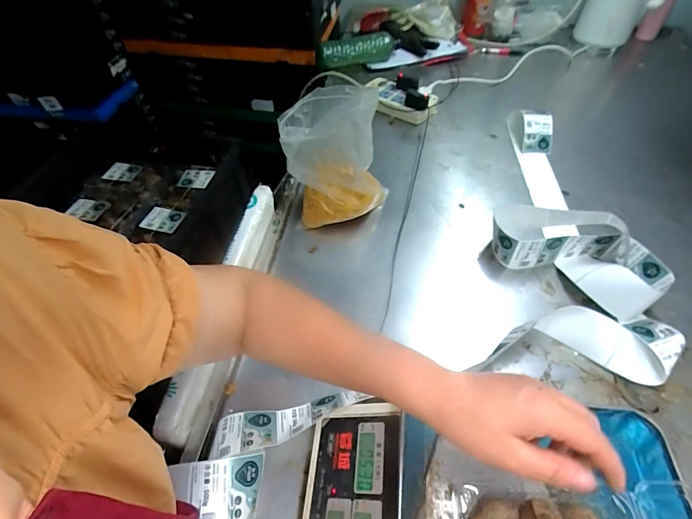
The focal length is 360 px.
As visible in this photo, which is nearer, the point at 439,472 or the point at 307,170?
the point at 439,472

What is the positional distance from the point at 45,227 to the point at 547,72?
124.7cm

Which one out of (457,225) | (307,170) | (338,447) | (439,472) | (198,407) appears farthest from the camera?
(457,225)

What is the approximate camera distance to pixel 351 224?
0.655 meters

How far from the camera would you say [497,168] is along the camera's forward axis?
756 millimetres

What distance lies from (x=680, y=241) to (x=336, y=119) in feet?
1.978

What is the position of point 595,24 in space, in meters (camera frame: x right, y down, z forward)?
(0.732, -0.689, 1.067)

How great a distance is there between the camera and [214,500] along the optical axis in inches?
14.41

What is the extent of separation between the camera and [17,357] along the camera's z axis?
0.544ft

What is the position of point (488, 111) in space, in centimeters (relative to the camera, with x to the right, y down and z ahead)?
(39.7, -41.2, 101.4)

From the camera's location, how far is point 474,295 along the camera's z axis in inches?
24.59

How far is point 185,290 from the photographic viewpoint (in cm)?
25.4

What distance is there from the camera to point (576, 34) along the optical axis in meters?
1.100

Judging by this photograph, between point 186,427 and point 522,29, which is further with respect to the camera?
point 522,29

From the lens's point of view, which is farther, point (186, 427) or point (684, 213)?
point (684, 213)

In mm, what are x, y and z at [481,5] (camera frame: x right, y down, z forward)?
(402, -753, 1077)

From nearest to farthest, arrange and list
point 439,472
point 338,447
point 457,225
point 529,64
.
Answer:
point 439,472 → point 338,447 → point 457,225 → point 529,64

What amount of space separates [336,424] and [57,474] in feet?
0.884

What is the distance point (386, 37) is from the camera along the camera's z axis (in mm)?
1039

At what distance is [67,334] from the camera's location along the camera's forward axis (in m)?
0.184

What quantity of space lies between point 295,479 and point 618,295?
489mm

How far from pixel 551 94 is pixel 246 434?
3.898 ft
